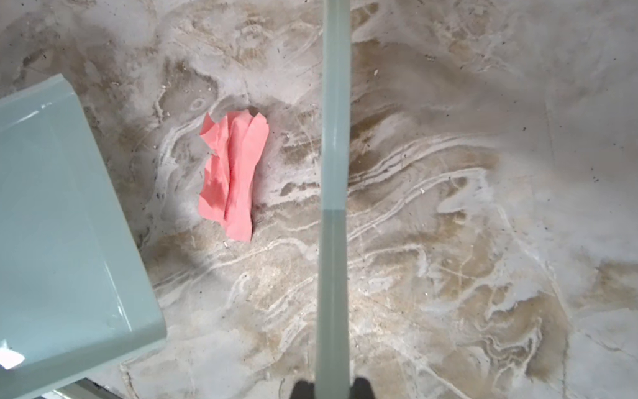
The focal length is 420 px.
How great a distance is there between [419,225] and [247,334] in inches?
4.53

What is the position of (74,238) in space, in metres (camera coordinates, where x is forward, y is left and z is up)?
(0.218, 0.123, -0.018)

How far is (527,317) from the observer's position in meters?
0.22

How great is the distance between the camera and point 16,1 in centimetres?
23.6

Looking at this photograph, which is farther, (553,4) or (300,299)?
(300,299)

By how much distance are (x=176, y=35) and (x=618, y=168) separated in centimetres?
23.5

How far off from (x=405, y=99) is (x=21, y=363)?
9.04 inches

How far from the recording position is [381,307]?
9.16 inches

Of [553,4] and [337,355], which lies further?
[553,4]

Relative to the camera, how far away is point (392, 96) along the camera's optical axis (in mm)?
211

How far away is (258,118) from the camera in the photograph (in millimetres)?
224

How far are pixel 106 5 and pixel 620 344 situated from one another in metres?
0.32

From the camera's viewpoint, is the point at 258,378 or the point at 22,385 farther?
the point at 258,378

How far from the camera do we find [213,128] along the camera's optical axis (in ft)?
0.76

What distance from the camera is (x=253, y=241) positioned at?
0.783 ft

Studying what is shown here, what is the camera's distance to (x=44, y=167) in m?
0.21

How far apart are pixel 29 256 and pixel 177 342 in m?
0.09

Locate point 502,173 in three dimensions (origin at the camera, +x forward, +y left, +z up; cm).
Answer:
(20.9, -9.3, 1.3)

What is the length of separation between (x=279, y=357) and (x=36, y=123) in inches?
6.77

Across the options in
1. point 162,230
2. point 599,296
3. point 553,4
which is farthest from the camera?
point 162,230

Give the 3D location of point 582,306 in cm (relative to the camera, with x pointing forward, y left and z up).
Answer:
(21.4, -13.4, -5.0)

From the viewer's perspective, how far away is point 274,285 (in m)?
0.24

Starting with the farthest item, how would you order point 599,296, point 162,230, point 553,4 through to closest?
point 162,230 > point 599,296 > point 553,4
